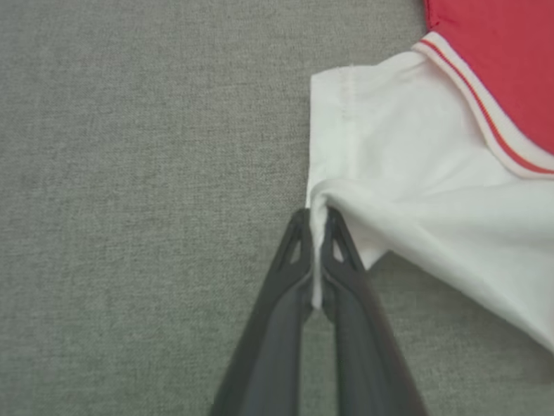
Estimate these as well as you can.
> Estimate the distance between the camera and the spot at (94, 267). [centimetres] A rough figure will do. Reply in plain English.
Around 13 cm.
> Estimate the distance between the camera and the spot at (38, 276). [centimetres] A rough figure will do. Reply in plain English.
Around 13 cm.
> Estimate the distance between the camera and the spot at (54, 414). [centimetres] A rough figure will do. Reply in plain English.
Around 12 cm.
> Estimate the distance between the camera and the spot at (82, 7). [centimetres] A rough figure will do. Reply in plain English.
Around 19 cm.
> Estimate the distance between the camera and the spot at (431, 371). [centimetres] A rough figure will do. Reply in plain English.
Around 12 cm.
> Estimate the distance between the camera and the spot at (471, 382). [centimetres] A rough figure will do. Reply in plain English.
Around 11 cm.
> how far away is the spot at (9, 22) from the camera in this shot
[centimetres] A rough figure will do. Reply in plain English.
I'd say 19 cm.
